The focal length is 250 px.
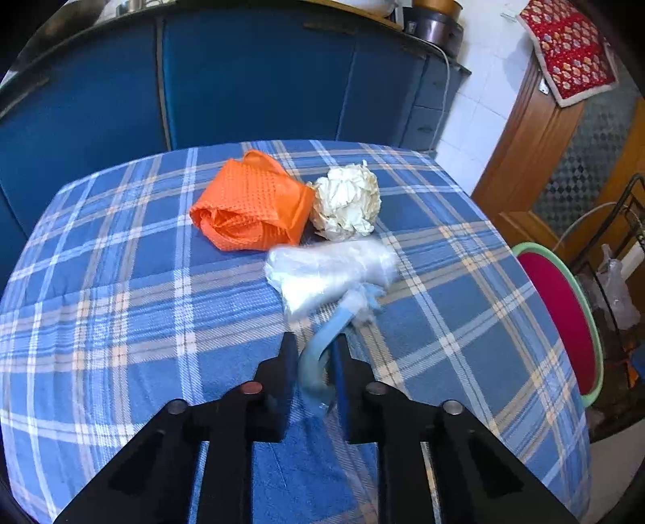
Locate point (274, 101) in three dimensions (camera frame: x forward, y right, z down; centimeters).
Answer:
(45.4, -9.6, -39.0)

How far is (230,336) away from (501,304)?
7.97 inches

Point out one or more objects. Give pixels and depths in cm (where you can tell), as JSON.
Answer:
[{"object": "table", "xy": [101, 323]}, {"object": "clear plastic bag", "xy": [331, 274]}, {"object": "orange cloth bag", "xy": [250, 206], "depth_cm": 13.1}, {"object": "crumpled paper ball", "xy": [347, 202], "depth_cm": 14.5}]

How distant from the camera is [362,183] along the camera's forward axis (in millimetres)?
147

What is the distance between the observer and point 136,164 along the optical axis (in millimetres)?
228

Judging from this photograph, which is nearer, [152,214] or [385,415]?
[385,415]

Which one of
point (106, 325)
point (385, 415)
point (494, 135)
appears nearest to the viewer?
point (385, 415)

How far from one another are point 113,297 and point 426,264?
229 millimetres

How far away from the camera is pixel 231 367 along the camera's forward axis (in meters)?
0.117

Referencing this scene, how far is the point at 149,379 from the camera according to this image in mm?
104

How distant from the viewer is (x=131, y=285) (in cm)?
13.5

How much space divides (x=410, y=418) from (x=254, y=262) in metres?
0.129

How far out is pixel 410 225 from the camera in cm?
20.2

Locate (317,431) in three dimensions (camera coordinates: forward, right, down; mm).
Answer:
(103, 0, 76)

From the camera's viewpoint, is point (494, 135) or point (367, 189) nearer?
point (367, 189)

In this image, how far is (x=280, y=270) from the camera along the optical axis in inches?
4.98

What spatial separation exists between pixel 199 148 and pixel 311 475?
332 mm

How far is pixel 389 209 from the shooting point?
0.212 meters
